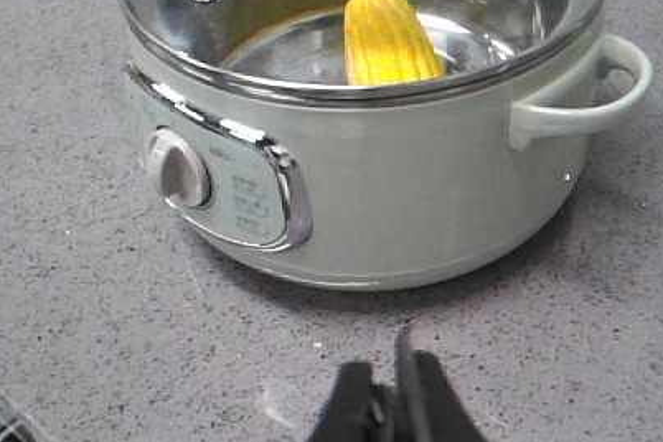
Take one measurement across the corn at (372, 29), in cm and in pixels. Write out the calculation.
Real span ~ 4.2 cm
Endpoints: (345, 32), (421, 24)
Apparent span = sqrt((421 - 345)**2 + (32 - 24)**2) = 76 px
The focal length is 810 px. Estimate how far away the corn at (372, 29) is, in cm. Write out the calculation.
Depth = focal length * real span / apparent span = 810 * 4.2 / 76 = 44.8 cm
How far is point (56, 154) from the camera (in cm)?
51.4
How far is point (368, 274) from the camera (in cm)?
38.3
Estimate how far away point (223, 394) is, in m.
0.383
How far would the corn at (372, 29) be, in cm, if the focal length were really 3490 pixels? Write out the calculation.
Depth = focal length * real span / apparent span = 3490 * 4.2 / 76 = 192.9 cm
